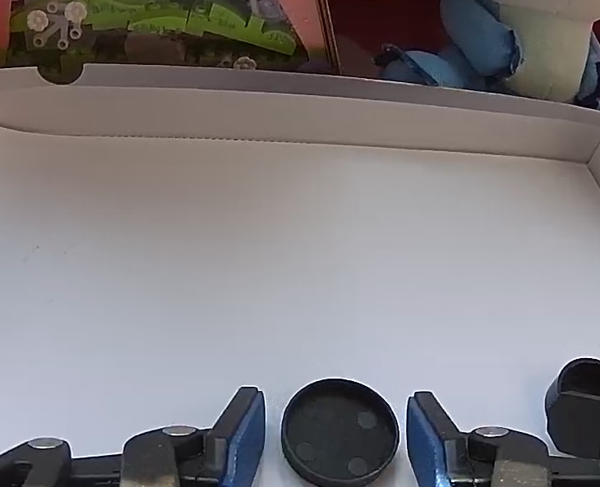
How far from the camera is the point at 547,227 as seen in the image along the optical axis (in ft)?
0.838

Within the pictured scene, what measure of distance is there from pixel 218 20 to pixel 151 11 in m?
0.030

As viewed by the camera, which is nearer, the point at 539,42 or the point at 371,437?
the point at 371,437

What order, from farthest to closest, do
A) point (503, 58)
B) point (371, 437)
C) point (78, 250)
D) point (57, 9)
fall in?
point (503, 58) → point (57, 9) → point (78, 250) → point (371, 437)

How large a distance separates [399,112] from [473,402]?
133 millimetres

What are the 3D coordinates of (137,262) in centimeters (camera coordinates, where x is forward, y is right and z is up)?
(21.0, -5.7, -0.6)

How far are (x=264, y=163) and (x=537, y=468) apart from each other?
0.192m

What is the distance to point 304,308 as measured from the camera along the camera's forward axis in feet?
0.679

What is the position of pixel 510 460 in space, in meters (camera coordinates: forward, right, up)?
(0.090, 0.033, -0.035)

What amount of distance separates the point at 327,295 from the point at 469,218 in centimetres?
7.8

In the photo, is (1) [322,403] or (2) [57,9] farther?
(2) [57,9]

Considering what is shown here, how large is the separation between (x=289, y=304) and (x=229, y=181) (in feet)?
0.213

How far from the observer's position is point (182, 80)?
0.247m

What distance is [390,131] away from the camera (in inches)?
10.63

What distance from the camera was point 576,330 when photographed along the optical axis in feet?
0.712

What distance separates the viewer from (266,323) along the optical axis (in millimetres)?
200

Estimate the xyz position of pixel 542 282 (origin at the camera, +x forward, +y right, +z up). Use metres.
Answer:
(0.232, 0.097, -0.015)

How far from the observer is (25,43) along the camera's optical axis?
0.242 meters

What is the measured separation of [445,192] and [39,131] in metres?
0.180

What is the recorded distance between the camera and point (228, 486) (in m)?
0.101

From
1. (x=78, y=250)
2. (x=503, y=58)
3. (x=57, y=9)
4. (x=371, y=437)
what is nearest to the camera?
(x=371, y=437)

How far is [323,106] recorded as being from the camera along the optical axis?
259 mm
